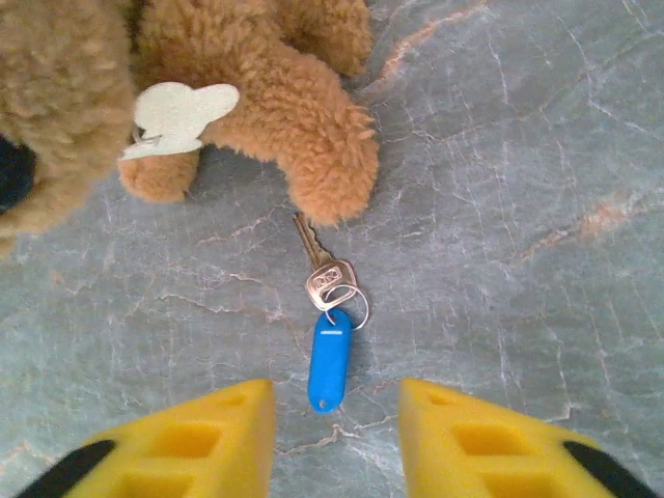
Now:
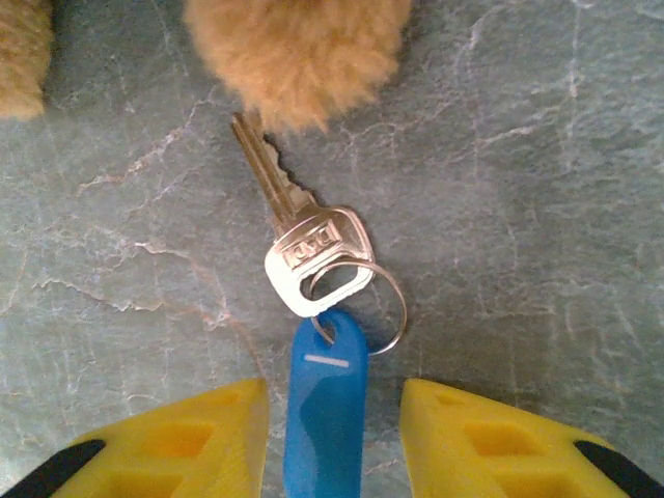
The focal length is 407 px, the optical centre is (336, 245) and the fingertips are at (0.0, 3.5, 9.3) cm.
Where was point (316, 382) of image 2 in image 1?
[325, 345]
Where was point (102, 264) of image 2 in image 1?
[206, 285]
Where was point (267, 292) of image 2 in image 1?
[304, 300]
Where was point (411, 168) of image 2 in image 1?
[374, 245]
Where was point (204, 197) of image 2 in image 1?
[274, 252]
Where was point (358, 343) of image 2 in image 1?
[346, 324]
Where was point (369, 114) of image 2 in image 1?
[357, 220]
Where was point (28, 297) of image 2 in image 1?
[150, 305]
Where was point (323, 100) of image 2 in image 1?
[336, 214]
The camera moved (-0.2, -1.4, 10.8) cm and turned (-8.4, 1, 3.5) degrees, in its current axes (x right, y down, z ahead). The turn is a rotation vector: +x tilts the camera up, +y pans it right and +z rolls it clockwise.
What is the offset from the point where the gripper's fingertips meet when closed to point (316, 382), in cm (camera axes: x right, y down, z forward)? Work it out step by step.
In image 1: (325, 345)
Lens distortion: small
With the camera's turn undone = (325, 345) rotated by (8.4, -1, -3.5) degrees = (322, 284)
Shift in y = 284 - 382 = -98 px
Pixels from centre = 284 - 245 = 39 px
Depth = (focal length * move down - pixels from centre * move ahead) / shift = (407 * (-1.4) - 39 * 10.8) / (-98) = (-569.8 - 421.2) / (-98) = -991 / (-98) = 10.1 cm
Right of the camera = (x - centre x) * depth / focal length = (316 - 336) * 10.1 / 407 = -0.5 cm
Down from the camera = (y - centre y) * depth / focal length = (382 - 245) * 10.1 / 407 = 3.4 cm
From the fingertips = (right, down, depth) - fingertips = (-0.5, 3.4, 10.1) - (0.0, 3.5, 9.3) = (-0.5, -0.1, 0.8) cm
Would the fingertips close on that exact spot? maybe
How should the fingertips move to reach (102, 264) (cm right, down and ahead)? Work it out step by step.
In image 1: (206, 285)
Lens distortion: small
With the camera's turn undone = (206, 285) rotated by (8.4, -1, -3.5) degrees = (200, 233)
Shift in x = 200 - 102 = 98 px
Pixels from centre = 200 - 336 = -136 px
Depth = (focal length * move right - pixels from centre * move ahead) / shift = (407 * (-0.2) - (-136) * 10.8) / 98 = (-81.4 - (-1468.8)) / 98 = 1387.4 / 98 = 14.2 cm
Right of the camera = (x - centre x) * depth / focal length = (102 - 336) * 14.2 / 407 = -8.2 cm
Down from the camera = (y - centre y) * depth / focal length = (264 - 245) * 14.2 / 407 = 0.7 cm
From the fingertips = (right, down, depth) - fingertips = (-8.2, 0.7, 14.2) - (0.0, 3.5, 9.3) = (-8.2, -2.8, 4.9) cm
Would the fingertips close on that exact spot? no
